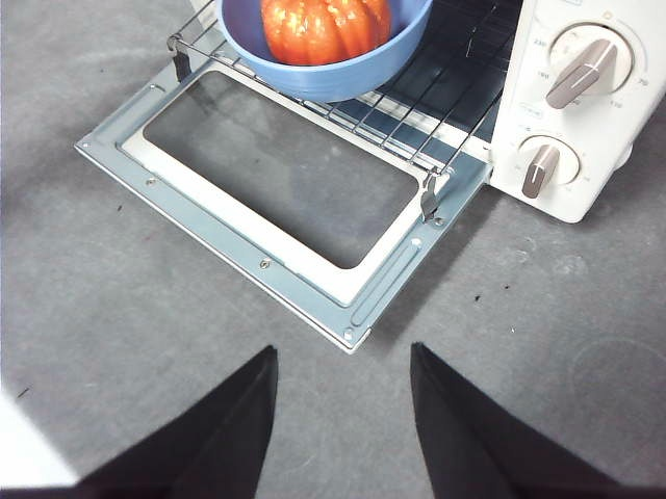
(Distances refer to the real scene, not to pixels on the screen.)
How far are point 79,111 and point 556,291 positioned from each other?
1.521 feet

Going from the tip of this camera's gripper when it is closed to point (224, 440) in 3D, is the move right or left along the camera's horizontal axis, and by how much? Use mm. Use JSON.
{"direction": "left", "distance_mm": 21}

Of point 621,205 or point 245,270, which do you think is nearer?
point 245,270

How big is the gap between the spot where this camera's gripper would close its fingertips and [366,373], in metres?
0.20

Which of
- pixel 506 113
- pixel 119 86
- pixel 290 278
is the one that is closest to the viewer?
pixel 506 113

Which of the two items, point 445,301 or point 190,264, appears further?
point 190,264

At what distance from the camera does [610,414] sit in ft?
0.94

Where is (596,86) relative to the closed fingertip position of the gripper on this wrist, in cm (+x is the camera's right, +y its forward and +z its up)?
(11.6, 9.4, 10.4)

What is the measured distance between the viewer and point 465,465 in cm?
8.2

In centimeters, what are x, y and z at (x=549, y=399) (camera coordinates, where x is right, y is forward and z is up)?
(13.0, 29.4, -9.5)

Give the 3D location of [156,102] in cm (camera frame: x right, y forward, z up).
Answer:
(-15.7, 40.2, 12.4)

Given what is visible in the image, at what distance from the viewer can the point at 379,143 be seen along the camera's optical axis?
1.149 feet

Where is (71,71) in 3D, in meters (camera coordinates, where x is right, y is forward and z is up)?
(-0.285, 0.497, 0.187)

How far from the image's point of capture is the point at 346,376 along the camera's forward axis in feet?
1.04

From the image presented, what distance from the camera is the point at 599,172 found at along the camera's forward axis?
0.26m

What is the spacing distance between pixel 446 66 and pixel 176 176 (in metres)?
0.25

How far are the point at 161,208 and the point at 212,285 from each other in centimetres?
6.9

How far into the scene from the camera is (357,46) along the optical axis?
0.28m

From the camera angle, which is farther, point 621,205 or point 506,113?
point 621,205

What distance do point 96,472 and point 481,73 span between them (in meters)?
0.42

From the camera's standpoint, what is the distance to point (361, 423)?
30.3 cm

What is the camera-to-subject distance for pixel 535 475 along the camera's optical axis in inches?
2.66

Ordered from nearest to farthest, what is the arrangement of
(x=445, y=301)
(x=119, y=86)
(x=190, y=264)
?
(x=445, y=301)
(x=190, y=264)
(x=119, y=86)

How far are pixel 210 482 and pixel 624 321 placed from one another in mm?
311

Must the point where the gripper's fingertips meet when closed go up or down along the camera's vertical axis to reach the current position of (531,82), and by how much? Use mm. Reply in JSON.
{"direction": "up", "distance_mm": 115}

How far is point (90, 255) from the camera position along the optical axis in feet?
1.28

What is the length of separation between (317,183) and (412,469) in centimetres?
22.5
